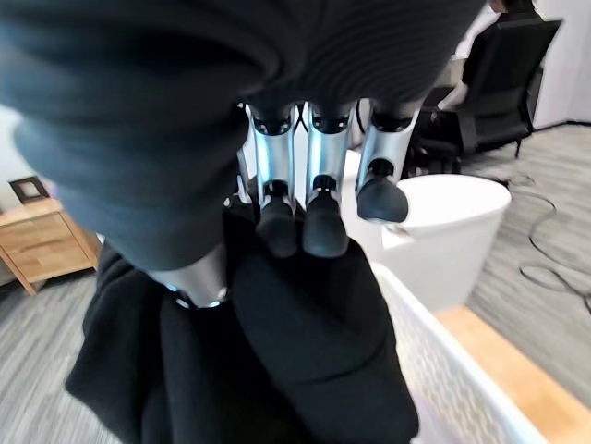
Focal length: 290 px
distance camera the spot at pixel (x=557, y=222) Answer: 123.6 cm.
Pick the nearer of the spot at pixel (x=579, y=314) and the spot at pixel (x=368, y=364). Answer: The spot at pixel (x=368, y=364).
need distance the spot at pixel (x=331, y=74) to the spot at pixel (x=343, y=99) Answer: 1.1 cm.
Camera-to-spot at pixel (x=343, y=99) range? Answer: 8.0 cm.
